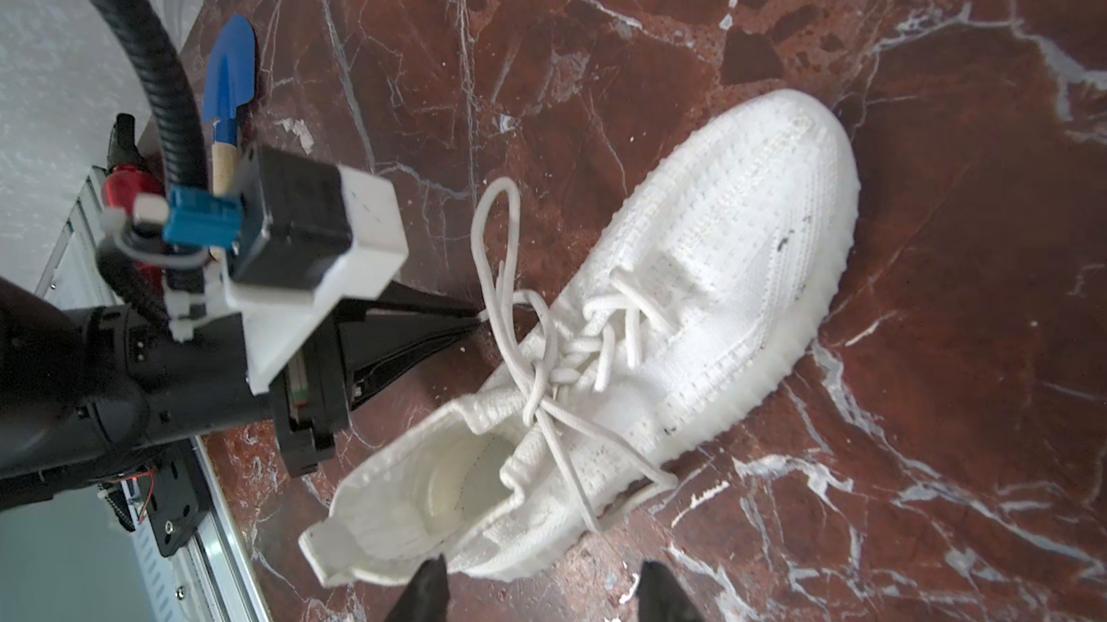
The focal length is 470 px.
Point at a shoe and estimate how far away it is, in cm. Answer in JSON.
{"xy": [686, 315], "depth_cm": 18.1}
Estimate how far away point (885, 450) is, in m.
0.178
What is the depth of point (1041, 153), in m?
0.164
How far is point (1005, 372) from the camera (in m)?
0.164
